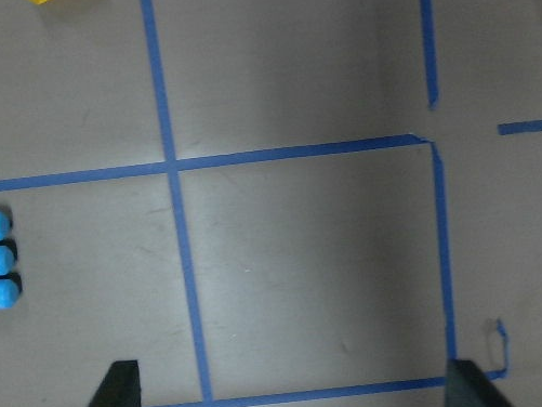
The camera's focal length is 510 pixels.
depth of the surface at (251, 349) ... 50.7 cm
measured distance the surface at (431, 271) to the surface at (259, 163) ... 19.6 cm
range to the surface at (259, 163) ... 46.0 cm
